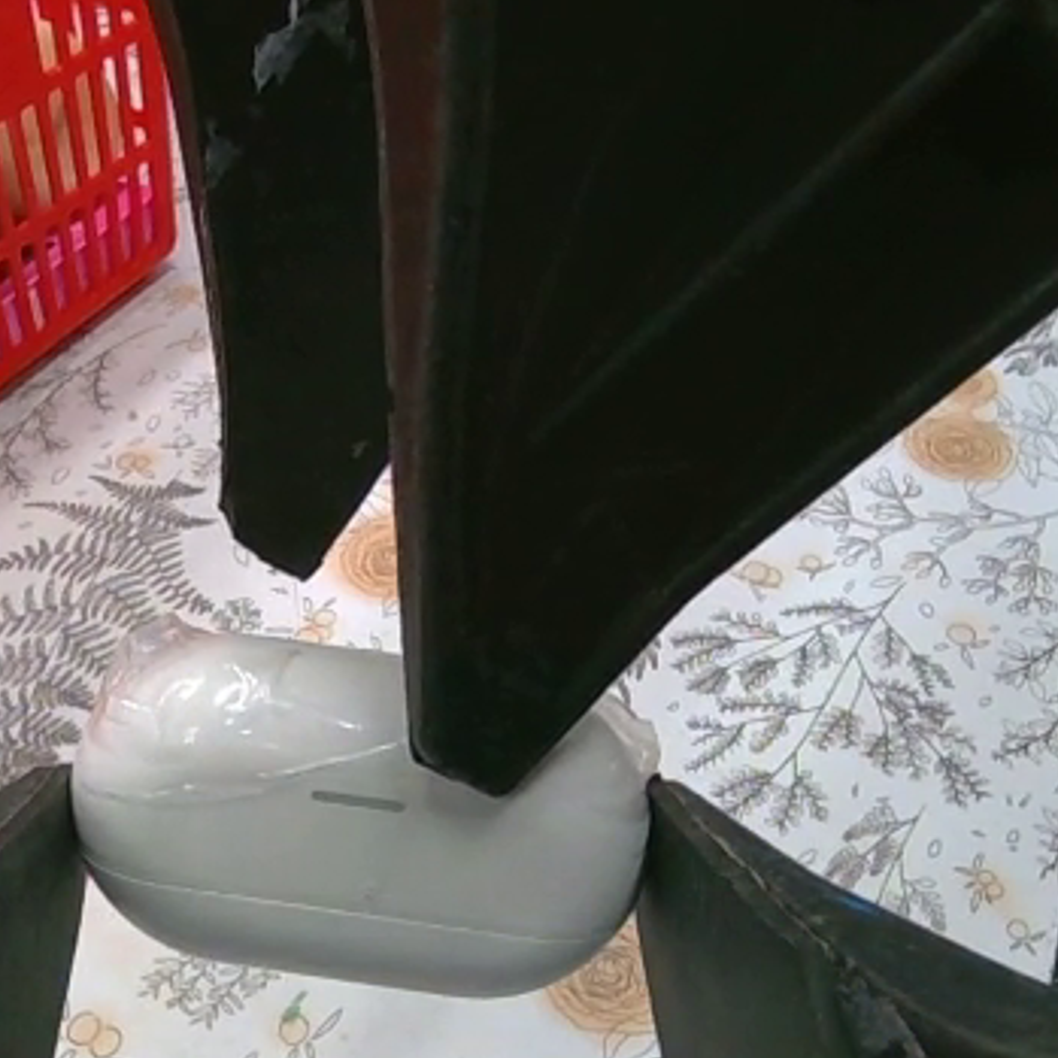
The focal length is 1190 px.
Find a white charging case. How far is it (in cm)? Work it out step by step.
Location: (259, 816)
Opposite edges: (75, 774), (642, 857)
Size in the image = sqrt((642 - 75)^2 + (857 - 774)^2) = 573 px
True size: about 6.4 cm
Depth = focal length * true size / size in the image = 1190 * 6.4 / 573 = 13.3 cm
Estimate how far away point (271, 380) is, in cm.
16.4
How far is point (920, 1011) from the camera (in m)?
0.078
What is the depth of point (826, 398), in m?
0.105
